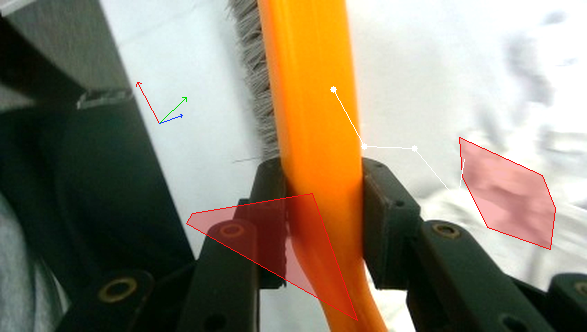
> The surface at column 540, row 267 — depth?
16.1 cm.
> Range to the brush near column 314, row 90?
8.2 cm.
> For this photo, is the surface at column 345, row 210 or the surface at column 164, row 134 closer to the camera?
The surface at column 345, row 210.
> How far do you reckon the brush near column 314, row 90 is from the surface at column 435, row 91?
12.3 cm.
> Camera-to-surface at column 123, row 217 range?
19.2 cm.
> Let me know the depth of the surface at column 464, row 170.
16.9 cm.
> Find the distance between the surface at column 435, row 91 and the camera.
17.5 cm.
